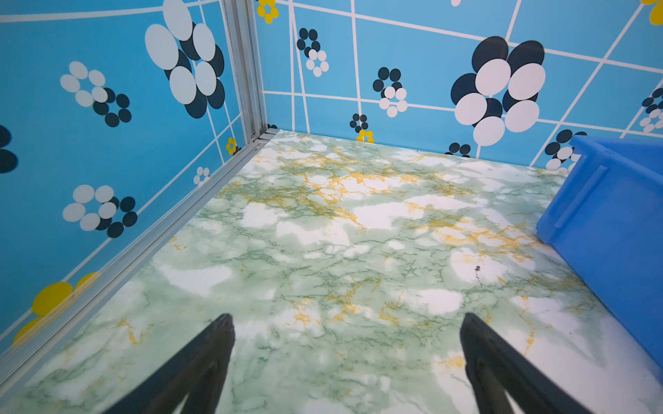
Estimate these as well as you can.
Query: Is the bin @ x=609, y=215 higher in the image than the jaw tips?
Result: Yes
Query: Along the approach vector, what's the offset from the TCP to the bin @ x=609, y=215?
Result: About 0.115 m
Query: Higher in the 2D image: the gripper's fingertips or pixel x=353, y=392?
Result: The gripper's fingertips
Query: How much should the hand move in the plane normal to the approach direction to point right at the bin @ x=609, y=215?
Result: 0.243 m right and 0.024 m down
